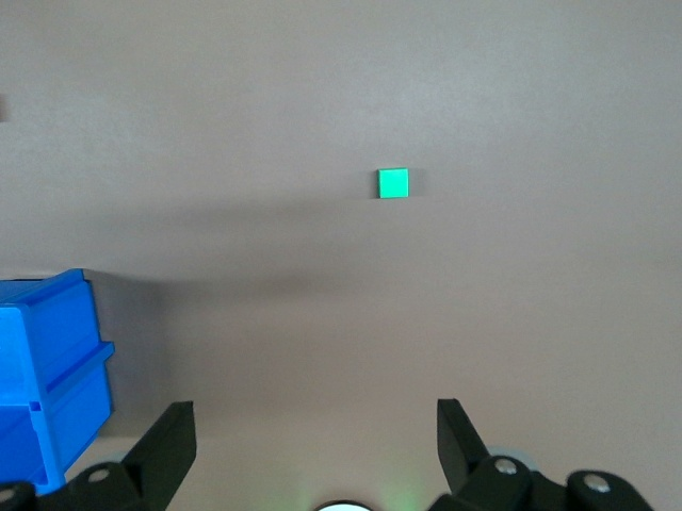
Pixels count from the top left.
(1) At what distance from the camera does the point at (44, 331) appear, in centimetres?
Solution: 50
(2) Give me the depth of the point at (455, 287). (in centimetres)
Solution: 58
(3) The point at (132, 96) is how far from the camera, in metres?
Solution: 0.53
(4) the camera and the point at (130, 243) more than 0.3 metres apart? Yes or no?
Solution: Yes
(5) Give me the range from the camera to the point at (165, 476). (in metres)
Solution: 0.12
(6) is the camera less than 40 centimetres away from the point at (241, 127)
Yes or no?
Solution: No
